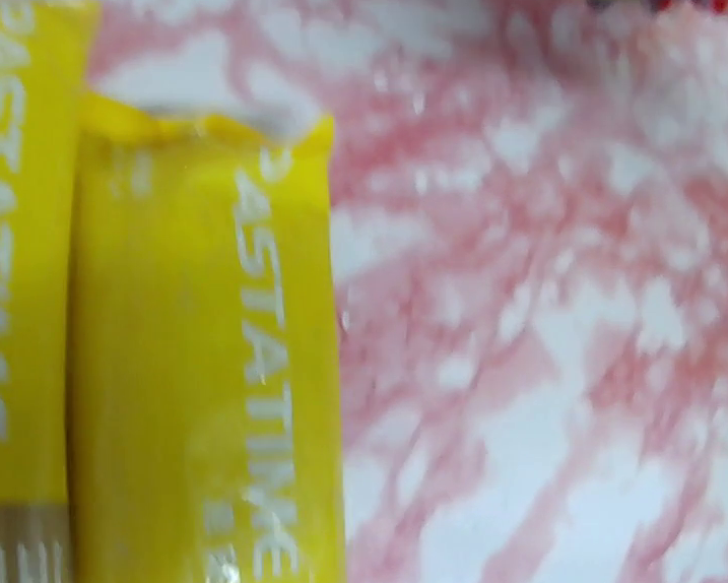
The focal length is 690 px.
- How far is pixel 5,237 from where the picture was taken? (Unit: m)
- Roughly 0.154 m from the viewpoint.
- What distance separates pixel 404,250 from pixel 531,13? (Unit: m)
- Straight line: 0.191 m.
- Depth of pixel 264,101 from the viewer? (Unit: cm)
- About 24.1 cm.
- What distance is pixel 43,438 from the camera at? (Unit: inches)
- 5.9 in.
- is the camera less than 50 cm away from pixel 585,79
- Yes.
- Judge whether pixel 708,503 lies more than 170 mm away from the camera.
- Yes.
